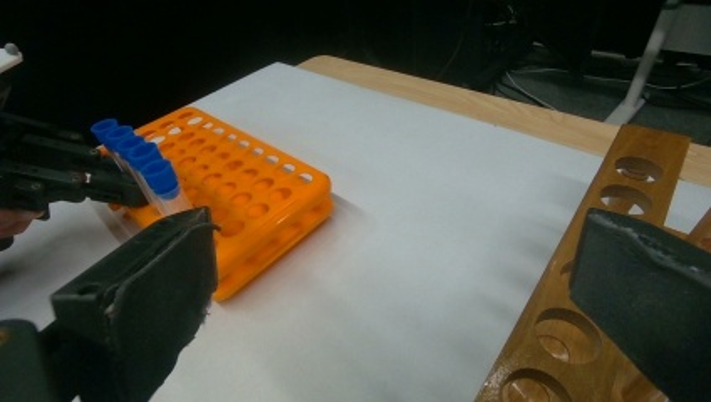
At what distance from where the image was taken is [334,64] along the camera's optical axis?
636 millimetres

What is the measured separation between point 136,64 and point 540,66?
1.805 metres

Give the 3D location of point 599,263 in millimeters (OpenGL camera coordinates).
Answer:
(53, -14, -78)

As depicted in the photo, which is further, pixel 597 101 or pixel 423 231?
pixel 597 101

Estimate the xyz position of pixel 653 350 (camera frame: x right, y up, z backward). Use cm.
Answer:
(5.5, -2.8, -6.6)

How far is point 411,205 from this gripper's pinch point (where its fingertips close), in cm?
21.6

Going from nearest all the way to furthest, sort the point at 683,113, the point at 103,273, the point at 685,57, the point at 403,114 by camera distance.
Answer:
the point at 103,273, the point at 403,114, the point at 683,113, the point at 685,57

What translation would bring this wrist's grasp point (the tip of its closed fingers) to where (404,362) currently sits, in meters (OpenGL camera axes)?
(0.022, -0.093, -0.110)

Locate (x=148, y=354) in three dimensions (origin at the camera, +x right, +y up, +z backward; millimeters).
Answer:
(-36, -27, -62)

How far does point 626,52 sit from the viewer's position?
1718mm

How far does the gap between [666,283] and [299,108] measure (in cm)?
46.7

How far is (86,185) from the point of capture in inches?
10.35

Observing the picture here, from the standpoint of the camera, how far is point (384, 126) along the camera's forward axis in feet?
1.399

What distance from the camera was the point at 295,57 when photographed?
59.98 inches

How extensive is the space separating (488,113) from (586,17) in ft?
4.322

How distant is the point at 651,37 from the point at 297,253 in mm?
1579

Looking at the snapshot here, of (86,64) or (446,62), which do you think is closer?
(86,64)

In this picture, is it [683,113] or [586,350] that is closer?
[586,350]

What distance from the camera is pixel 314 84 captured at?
21.16 inches

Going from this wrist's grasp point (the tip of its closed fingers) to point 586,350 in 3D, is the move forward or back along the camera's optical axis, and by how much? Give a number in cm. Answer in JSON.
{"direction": "forward", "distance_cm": 2.3}

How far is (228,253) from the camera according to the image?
0.243 m

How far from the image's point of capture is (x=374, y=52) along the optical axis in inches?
62.44

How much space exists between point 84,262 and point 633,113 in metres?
1.750

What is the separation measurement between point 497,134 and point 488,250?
0.530 ft

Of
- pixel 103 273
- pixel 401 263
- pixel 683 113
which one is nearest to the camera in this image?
pixel 103 273

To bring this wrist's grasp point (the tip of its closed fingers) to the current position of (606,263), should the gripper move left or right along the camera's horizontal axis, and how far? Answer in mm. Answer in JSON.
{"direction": "right", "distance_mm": 44}

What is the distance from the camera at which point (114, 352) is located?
0.181 feet
